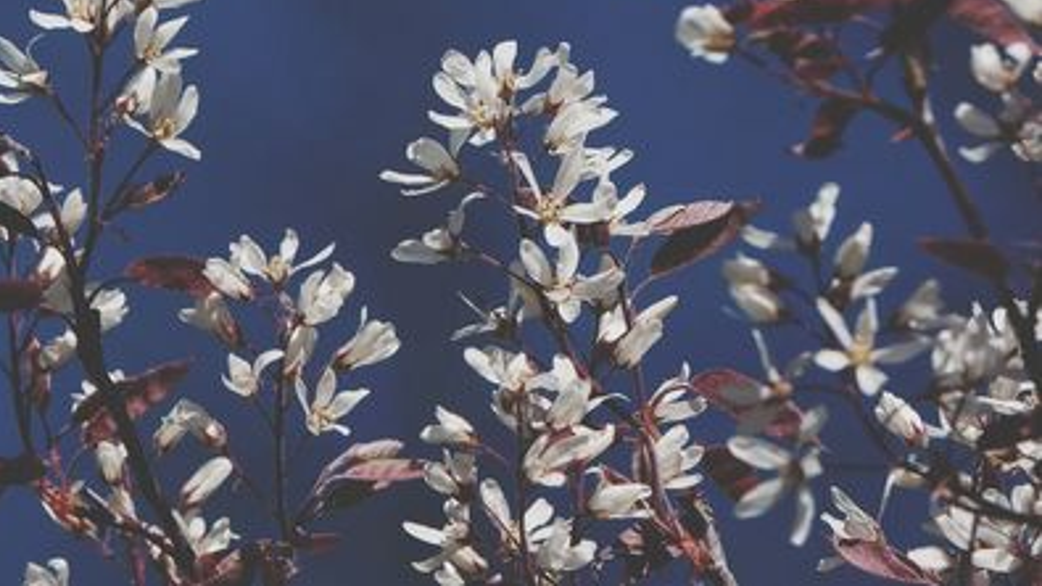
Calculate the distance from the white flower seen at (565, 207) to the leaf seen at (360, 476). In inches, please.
roughly 3.4 in
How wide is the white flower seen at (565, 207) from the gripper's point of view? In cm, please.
Looks like 2.8 cm.
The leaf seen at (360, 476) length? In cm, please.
About 3.4 cm.
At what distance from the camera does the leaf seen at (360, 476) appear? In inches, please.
That's 25.9 in.
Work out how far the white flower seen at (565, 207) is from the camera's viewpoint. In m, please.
Looks like 0.667 m.
